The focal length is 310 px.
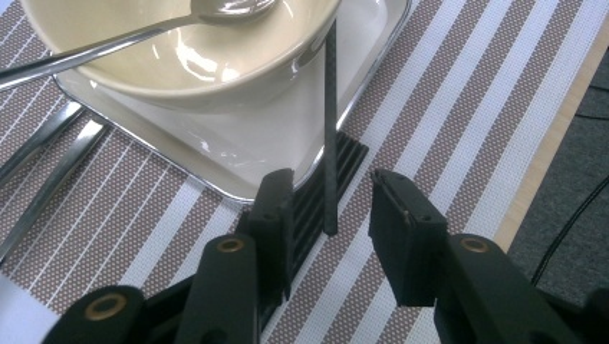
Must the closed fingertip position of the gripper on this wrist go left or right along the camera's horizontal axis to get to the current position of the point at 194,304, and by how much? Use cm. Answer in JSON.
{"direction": "left", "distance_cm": 2.7}

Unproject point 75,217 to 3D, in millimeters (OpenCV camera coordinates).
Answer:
(-121, 24, 164)

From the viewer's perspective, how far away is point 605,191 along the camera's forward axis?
79.3 centimetres

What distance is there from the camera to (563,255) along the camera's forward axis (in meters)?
0.767

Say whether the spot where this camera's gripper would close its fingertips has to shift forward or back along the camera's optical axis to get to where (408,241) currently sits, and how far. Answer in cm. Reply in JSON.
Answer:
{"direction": "back", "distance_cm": 4.0}

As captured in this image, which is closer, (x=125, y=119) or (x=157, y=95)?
(x=157, y=95)

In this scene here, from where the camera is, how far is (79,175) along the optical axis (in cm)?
16.8

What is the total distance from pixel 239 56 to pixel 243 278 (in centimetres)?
13.3

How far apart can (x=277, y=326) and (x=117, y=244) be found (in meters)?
0.093

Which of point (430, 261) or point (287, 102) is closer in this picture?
point (430, 261)

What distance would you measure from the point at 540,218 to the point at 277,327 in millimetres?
878

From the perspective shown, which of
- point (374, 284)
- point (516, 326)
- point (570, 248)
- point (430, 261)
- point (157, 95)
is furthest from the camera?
point (570, 248)

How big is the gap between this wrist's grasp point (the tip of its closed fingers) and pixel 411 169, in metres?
0.070

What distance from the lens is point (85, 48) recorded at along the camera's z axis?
0.342 feet

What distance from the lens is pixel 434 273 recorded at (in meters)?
0.074

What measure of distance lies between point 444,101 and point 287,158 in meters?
0.091

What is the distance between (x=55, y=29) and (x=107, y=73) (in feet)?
0.081

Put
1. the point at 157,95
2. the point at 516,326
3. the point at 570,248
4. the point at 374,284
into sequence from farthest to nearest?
the point at 570,248 → the point at 374,284 → the point at 157,95 → the point at 516,326

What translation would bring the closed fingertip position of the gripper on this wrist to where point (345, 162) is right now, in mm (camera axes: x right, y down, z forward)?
(12, -11, 49)

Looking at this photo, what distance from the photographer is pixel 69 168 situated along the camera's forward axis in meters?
0.162

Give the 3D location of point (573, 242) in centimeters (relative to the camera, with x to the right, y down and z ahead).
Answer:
(67.3, 17.7, 77.3)

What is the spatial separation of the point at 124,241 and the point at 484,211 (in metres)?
0.187

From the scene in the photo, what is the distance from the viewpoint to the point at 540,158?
7.13 inches

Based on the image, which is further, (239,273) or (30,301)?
(30,301)

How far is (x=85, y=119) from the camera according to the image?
17.3 centimetres

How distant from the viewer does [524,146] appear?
0.539ft

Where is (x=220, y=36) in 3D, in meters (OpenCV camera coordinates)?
(-0.044, -0.071, 0.163)
